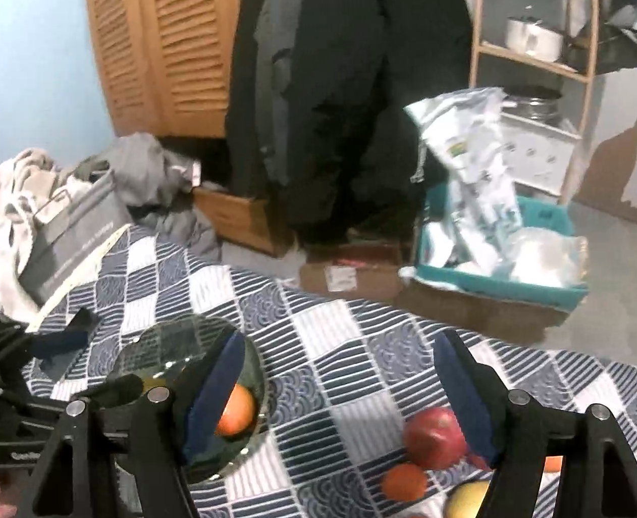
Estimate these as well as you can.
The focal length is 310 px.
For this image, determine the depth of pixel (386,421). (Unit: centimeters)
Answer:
31.7
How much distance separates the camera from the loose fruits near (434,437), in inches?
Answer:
9.8
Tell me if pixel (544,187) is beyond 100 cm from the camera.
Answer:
No
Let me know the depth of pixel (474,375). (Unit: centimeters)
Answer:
7.8
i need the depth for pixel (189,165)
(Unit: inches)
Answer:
38.9
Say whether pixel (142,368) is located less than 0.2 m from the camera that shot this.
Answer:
No
